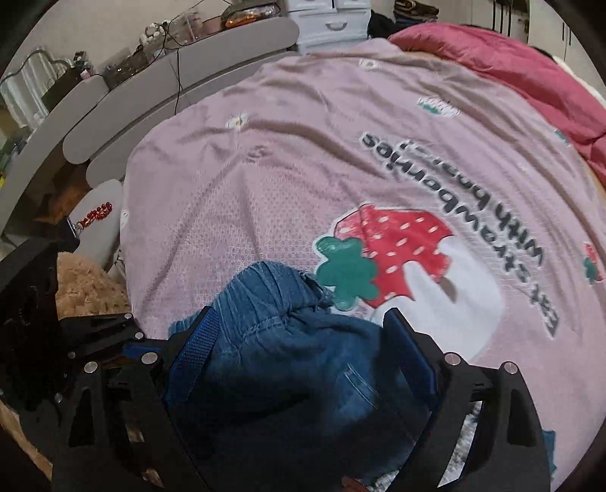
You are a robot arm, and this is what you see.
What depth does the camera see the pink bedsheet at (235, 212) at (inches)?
7.6 inches.
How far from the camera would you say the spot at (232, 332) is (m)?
0.104 meters.
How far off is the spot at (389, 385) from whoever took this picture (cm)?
9.0 centimeters.
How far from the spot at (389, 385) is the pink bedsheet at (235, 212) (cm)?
17.2 centimeters.
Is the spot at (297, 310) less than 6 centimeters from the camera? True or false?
False.
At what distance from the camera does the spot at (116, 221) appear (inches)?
13.2 inches.
